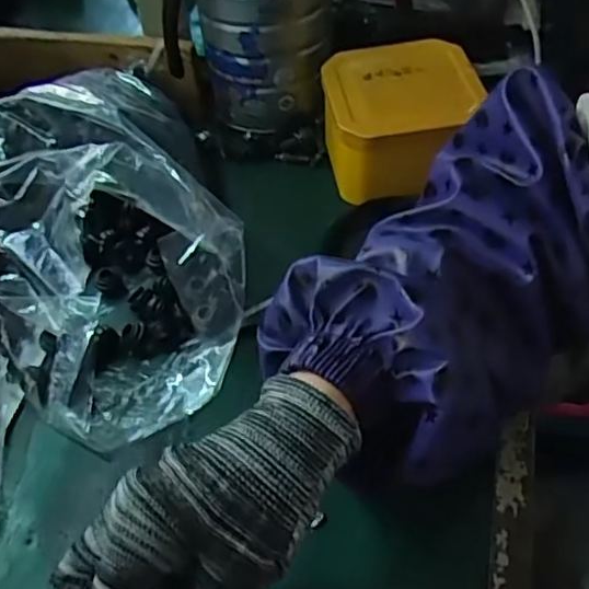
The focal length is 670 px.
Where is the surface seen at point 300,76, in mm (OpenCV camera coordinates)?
(4, -163, 513)

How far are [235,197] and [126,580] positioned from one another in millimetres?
321

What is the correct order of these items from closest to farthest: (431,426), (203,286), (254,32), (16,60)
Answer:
(431,426)
(203,286)
(254,32)
(16,60)

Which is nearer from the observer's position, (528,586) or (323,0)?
(528,586)

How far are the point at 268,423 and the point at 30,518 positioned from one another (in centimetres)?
18.2

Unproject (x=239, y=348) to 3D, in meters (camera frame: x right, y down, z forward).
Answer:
(-0.033, 0.033, 0.398)

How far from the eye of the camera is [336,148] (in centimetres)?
46.4

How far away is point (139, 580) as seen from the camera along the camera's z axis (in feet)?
0.691

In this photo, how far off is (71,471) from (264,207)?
22.3 cm

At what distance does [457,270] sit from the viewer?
27.9 centimetres

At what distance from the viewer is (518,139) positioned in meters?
0.298

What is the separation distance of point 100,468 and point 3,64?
1.238 feet

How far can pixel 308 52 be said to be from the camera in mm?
504

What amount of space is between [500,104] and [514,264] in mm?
75

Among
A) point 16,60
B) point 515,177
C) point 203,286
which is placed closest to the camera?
point 515,177

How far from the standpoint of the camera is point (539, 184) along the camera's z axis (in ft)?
0.941

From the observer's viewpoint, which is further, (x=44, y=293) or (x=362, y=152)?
(x=362, y=152)

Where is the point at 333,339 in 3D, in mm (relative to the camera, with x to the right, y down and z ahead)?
(15, 18, 261)

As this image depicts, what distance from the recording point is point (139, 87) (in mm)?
509

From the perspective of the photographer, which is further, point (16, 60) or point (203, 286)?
point (16, 60)

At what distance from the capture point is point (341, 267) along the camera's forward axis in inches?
10.62

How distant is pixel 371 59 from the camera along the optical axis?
484 mm

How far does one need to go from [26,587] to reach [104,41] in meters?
0.400
